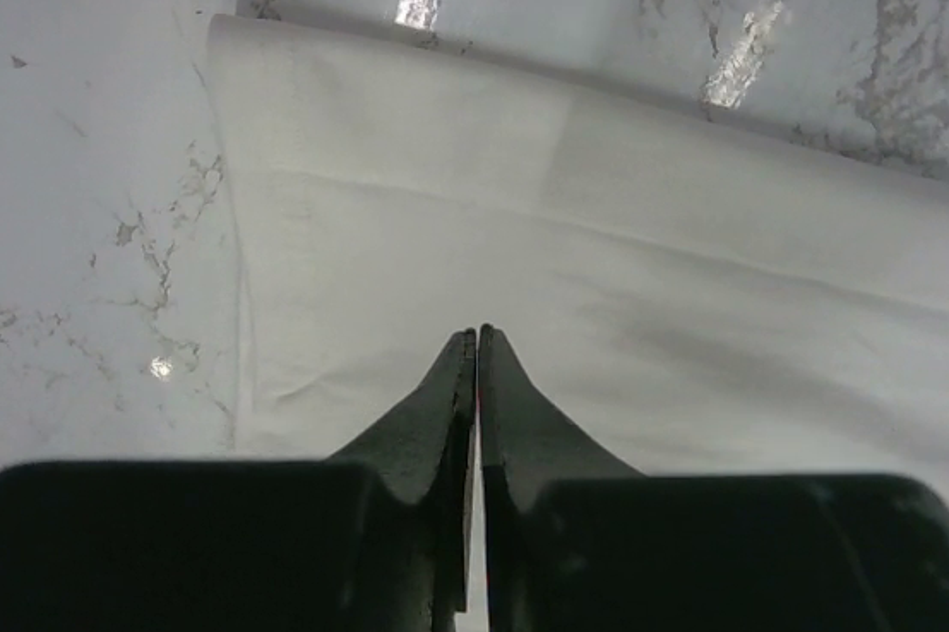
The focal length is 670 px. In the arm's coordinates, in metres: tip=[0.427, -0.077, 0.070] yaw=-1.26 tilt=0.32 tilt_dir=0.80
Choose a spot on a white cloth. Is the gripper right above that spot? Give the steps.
White cloth: at (737, 302)
Going straight down, the gripper lands at: (507, 212)
Error right in the image ≈ 0.070 m
Error up in the image ≈ -0.026 m
Image right, in the arm's axes = (cos(yaw), sin(yaw)) = (cos(-1.26), sin(-1.26)) = (0.306, -0.952)
Image up, in the arm's axes = (-sin(yaw), cos(yaw)) = (0.952, 0.306)
Move = error right * image right + error up * image up = 0.070 * (0.306, -0.952) + (-0.026) * (0.952, 0.306) = (-0.003, -0.075) m
New position = tip + move = (0.427, -0.077) + (-0.003, -0.075) = (0.424, -0.152) m
Length of the move = sqrt((-0.003)^2 + (-0.075)^2) = 0.075 m
Lined up (within 0.02 m)? 0.075 >= 0.02, so no
